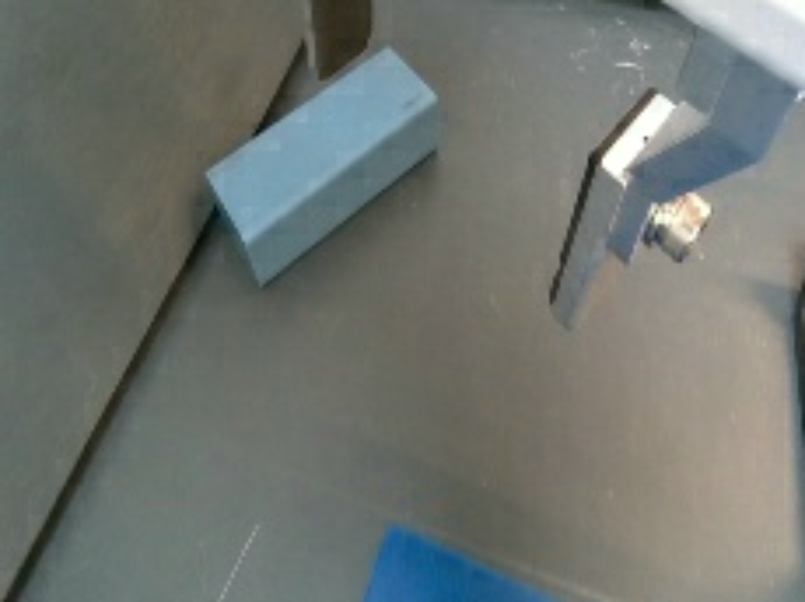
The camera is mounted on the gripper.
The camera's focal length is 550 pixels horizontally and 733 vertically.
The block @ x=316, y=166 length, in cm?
10 centimetres

